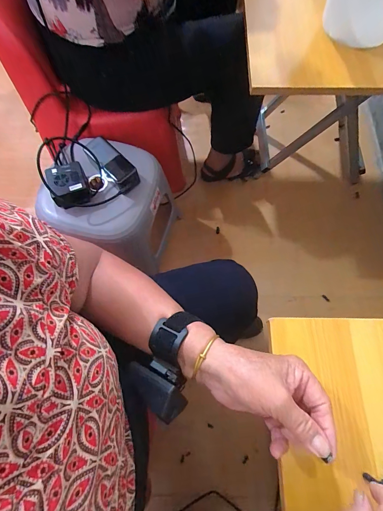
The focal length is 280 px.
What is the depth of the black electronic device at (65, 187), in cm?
59.1
